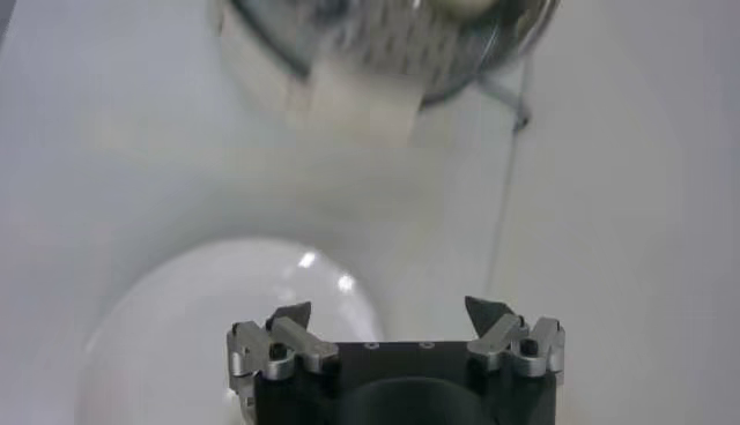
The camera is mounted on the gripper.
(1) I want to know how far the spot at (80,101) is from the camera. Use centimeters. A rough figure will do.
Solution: 37 cm
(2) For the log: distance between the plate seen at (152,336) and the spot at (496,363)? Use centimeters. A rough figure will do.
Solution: 36 cm
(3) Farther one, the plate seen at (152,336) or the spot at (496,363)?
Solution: the plate seen at (152,336)
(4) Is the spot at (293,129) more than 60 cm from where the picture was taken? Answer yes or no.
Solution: no
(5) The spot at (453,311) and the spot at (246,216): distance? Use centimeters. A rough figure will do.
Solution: 30 cm
